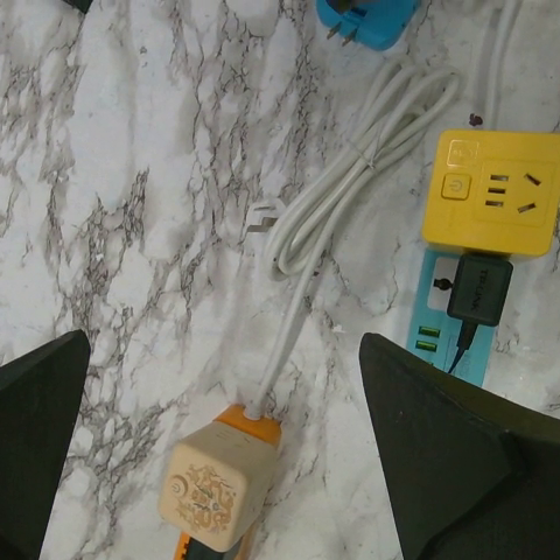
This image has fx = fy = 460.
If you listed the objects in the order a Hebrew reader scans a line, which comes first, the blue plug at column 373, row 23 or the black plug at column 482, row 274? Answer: the black plug
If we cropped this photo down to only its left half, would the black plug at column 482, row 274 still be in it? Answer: no
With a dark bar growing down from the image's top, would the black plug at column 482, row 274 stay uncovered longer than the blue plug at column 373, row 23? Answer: yes
